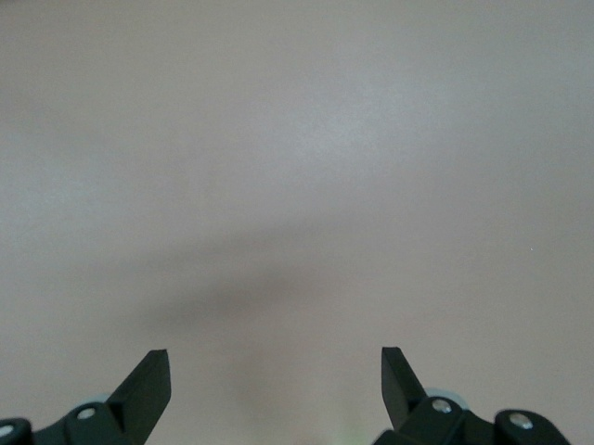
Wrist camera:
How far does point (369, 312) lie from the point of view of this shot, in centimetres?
About 64.8 cm
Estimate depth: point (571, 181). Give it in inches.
About 24.1 in
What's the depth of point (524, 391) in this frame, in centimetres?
About 66.7 cm
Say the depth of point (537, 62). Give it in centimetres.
About 58.8 cm
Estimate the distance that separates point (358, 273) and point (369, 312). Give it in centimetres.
About 7.7 cm
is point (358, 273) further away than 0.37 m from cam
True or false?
True
